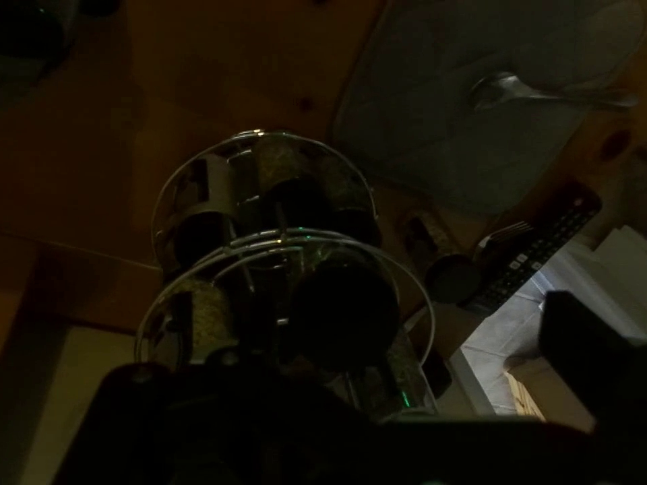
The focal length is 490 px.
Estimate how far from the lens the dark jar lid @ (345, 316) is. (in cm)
approx. 24.6 centimeters
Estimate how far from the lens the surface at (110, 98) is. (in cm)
approx. 34.8 centimeters
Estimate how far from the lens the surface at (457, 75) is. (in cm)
approx. 37.8 centimeters
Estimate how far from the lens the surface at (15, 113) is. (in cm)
approx. 34.2 centimeters
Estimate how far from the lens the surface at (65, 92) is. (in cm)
approx. 34.0 centimeters
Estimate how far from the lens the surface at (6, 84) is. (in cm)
approx. 20.4 centimeters
